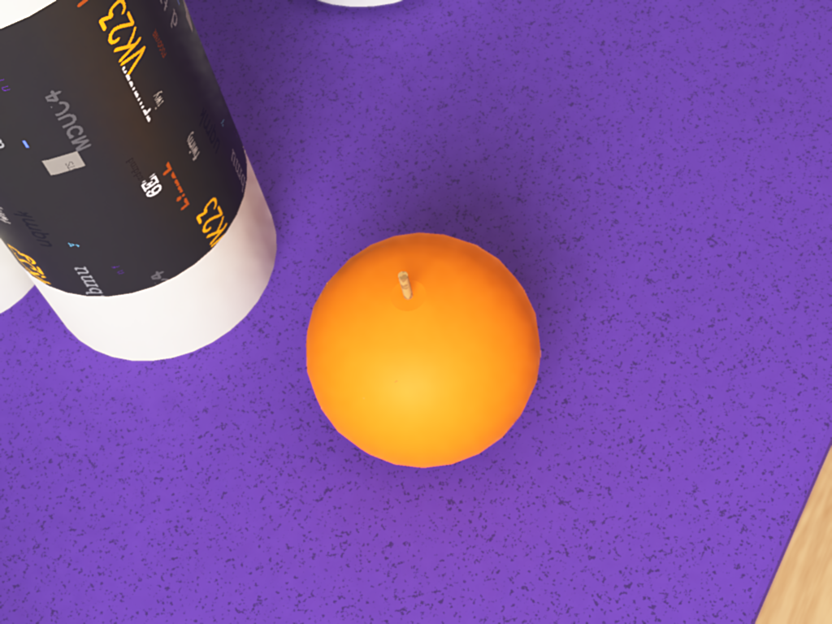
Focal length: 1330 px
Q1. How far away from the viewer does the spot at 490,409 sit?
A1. 35.0 centimetres.

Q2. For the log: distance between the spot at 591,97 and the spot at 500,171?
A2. 4.2 centimetres.

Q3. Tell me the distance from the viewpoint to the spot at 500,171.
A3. 43.6 centimetres.

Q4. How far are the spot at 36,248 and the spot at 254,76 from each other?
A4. 13.2 centimetres.

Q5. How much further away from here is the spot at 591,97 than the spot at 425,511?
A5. 6.5 centimetres.

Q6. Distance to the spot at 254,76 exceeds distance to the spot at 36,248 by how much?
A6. 10.5 centimetres.

